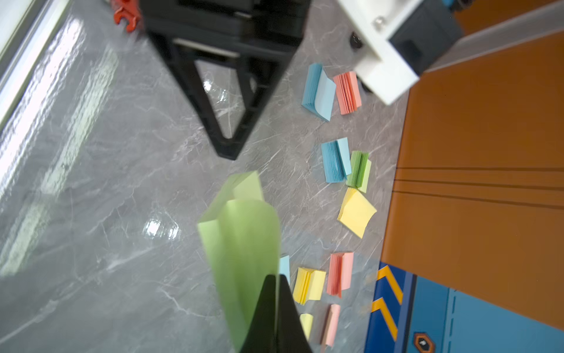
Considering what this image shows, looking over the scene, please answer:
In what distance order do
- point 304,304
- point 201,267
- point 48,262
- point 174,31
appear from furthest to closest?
point 304,304
point 201,267
point 48,262
point 174,31

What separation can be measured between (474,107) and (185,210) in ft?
2.427

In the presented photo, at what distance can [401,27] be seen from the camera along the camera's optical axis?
101 mm

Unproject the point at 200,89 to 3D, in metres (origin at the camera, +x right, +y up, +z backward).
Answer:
(-0.042, 0.044, -0.111)

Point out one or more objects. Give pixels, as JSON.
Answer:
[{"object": "page", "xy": [244, 244]}]

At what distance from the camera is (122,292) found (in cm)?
22.1

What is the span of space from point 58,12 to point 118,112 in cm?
9.4

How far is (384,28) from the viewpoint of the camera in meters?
0.102

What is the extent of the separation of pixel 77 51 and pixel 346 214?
475mm

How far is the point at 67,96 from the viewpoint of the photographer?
193 millimetres

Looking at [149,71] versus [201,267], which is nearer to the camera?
[149,71]

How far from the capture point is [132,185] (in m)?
0.224

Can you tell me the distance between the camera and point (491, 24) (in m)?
0.519

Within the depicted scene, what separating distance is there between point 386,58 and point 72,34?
0.284m

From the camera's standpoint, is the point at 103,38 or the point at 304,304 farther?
the point at 304,304

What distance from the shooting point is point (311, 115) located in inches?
15.20

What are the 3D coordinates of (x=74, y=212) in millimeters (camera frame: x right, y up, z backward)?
(-202, -38, -197)

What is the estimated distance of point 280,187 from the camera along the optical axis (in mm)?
345
